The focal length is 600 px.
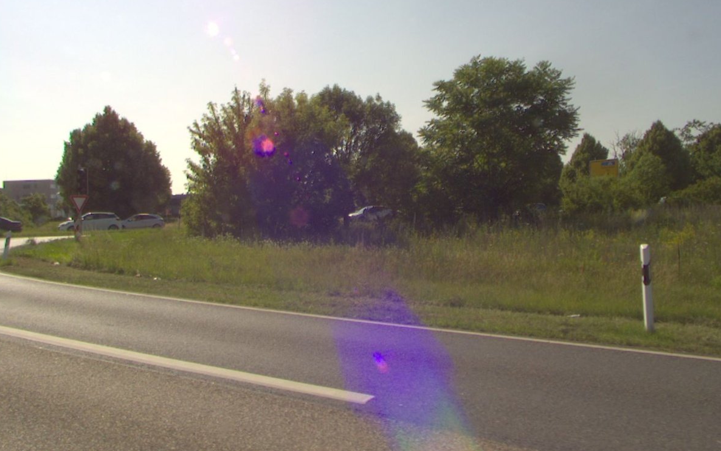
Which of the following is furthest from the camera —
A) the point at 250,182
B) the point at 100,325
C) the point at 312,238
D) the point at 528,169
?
the point at 528,169

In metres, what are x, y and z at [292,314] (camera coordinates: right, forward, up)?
(-1.08, 9.25, -1.32)

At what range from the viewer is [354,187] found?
32.8m

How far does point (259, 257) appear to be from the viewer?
55.5ft

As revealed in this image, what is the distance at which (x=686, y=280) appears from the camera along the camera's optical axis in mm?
11911

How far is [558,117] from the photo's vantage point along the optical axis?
3214 centimetres

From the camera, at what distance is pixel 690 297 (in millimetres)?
10663

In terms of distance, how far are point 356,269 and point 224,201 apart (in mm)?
12937

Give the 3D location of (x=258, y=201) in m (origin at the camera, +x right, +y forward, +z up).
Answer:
(-4.48, 25.69, 1.02)

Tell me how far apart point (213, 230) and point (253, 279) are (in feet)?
46.2

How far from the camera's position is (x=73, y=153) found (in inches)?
1965

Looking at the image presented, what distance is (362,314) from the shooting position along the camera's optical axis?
9.30 m

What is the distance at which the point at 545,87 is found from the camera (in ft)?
114

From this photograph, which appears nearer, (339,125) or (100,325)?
(100,325)

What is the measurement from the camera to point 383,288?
12.2 m

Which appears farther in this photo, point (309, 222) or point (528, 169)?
point (528, 169)

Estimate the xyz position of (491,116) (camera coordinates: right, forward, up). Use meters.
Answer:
(6.74, 31.59, 5.45)

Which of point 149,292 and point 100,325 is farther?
point 149,292

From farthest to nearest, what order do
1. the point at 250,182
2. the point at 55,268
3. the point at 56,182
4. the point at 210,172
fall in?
the point at 56,182 > the point at 210,172 > the point at 250,182 > the point at 55,268

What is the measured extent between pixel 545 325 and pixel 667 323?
2.26 meters

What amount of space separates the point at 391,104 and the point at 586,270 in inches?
904

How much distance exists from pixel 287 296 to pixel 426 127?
29.6 meters

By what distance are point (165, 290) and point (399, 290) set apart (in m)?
4.74
